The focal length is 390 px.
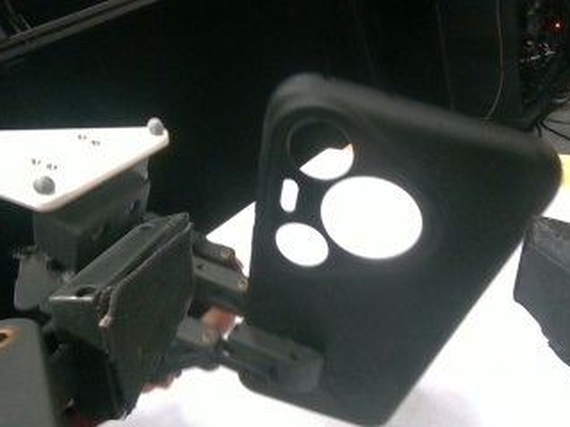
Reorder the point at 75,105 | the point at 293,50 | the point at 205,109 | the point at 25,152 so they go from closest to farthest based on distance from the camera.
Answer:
the point at 25,152, the point at 75,105, the point at 205,109, the point at 293,50

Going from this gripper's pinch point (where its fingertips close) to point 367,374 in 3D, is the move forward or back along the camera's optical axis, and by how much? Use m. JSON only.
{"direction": "forward", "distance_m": 0.046}

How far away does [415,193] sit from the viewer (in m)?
0.11

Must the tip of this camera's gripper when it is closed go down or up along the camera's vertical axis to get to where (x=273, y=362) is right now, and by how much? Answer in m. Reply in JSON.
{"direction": "down", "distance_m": 0.054}

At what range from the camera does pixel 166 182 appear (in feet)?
3.89

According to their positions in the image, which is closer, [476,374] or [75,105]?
[476,374]

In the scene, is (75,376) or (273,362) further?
(273,362)

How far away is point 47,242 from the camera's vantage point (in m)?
0.16

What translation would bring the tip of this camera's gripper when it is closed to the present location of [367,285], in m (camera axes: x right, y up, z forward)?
(0.011, -0.018, 0.018)

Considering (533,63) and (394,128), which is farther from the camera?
(533,63)

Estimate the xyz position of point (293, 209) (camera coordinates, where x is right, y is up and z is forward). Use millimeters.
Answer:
(3, 1, 123)

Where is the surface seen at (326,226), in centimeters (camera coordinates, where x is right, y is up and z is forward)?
(1.4, -0.4, 12.3)

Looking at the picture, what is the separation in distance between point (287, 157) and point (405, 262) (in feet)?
0.16

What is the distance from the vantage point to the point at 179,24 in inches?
44.00

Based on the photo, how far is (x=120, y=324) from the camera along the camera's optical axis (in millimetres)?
68

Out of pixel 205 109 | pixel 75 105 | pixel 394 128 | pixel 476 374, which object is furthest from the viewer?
pixel 205 109

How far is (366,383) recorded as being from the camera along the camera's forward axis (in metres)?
0.16

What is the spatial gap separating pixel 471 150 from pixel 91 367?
96mm

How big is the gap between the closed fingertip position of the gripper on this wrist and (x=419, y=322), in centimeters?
4.8

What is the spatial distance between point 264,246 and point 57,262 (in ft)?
0.32

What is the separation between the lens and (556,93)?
1706mm

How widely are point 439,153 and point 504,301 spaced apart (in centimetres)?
27.9

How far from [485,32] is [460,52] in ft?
0.34

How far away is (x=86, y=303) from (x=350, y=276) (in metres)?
0.09

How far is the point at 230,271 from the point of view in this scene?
19.5cm

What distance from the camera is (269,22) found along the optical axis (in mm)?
1291

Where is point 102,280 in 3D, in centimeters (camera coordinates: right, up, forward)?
(-3.1, -1.1, 6.8)
